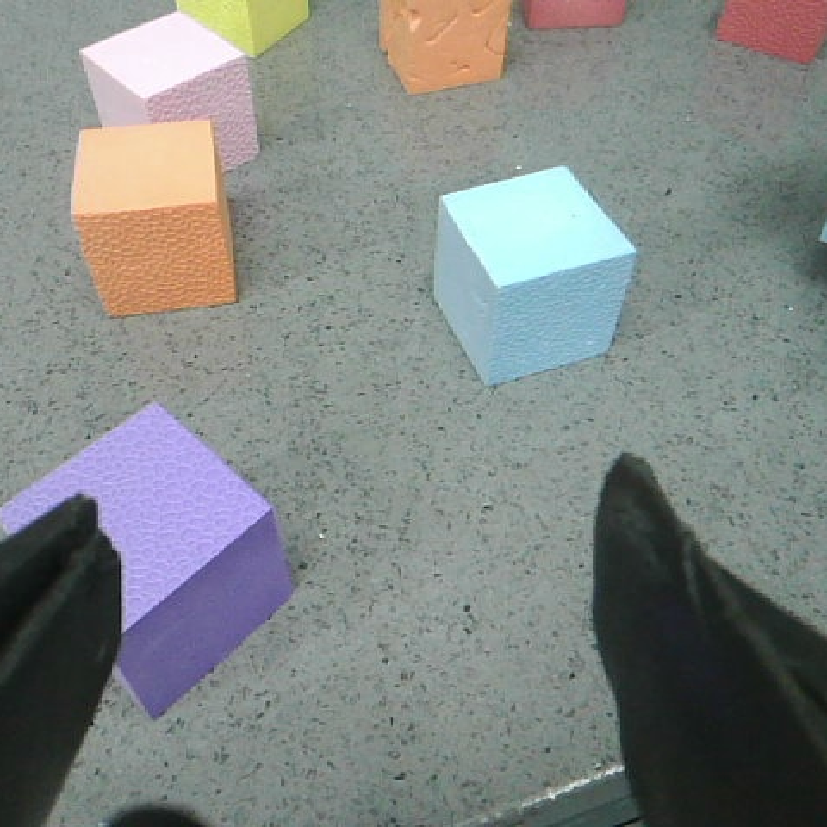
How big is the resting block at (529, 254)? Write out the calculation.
True size ~ 8.1 cm
Opposite edges: (508, 179), (561, 365)
Size in pixels = sqrt((561 - 508)**2 + (365 - 179)**2) = 193 px
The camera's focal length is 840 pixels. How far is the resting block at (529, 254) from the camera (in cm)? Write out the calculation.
Depth = focal length * true size / size in pixels = 840 * 8.1 / 193 = 35.3 cm
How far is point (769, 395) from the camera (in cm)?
35.3
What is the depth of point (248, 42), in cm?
52.5
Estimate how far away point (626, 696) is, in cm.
10.0
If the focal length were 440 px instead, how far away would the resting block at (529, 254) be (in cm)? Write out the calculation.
Depth = focal length * true size / size in pixels = 440 * 8.1 / 193 = 18.5 cm
